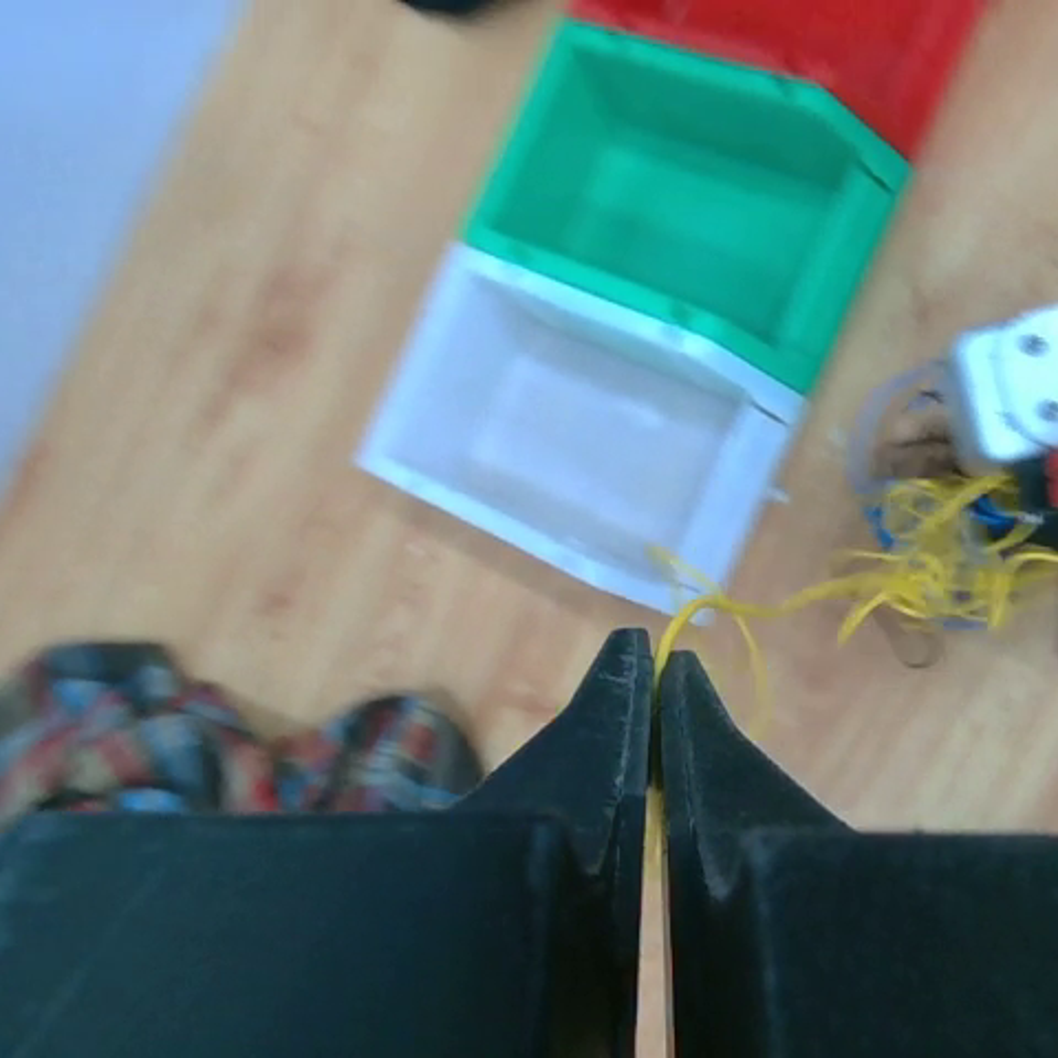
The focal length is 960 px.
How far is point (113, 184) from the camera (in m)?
0.613
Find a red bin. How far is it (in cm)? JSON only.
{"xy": [873, 49], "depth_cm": 46.0}
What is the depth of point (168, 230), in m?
0.623
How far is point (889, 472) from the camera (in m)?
0.469
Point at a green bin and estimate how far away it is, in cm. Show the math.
Location: (693, 188)
Opposite edges: (523, 112), (867, 266)
Size in pixels = √((867 − 523)² + (266 − 112)²) = 377 px
Actual size ≈ 18.2 cm
Distance from the camera = focal length × actual size / size in pixels = 960 × 18.2 / 377 = 46.3 cm
